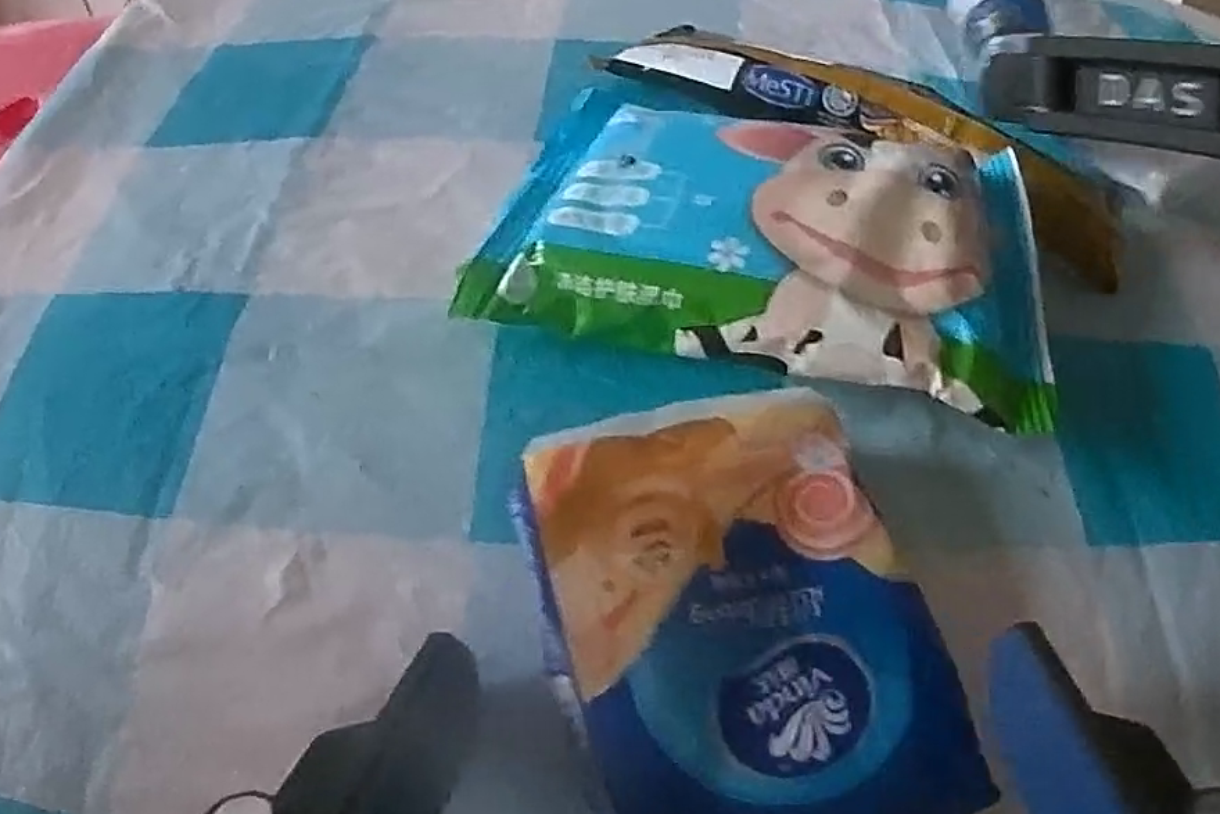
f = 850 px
Q1. Suppose you stand behind the camera facing the same way. Which shoulder, left or right, is the green cow-print wrapper farther from?
A1. Left

Q2. Which edge of the photo, right or left, is the green cow-print wrapper farther from?
A2. Left

